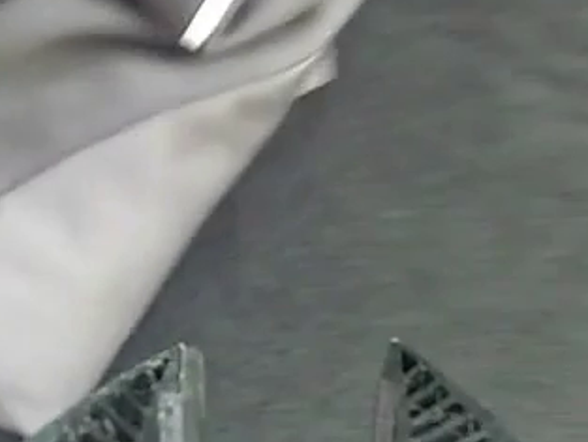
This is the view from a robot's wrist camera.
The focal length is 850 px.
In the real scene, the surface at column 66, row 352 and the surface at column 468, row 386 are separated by 10.0 centimetres, point to point.
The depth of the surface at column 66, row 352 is 18.8 centimetres.
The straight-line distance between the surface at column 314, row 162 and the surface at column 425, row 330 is 5.0 centimetres.
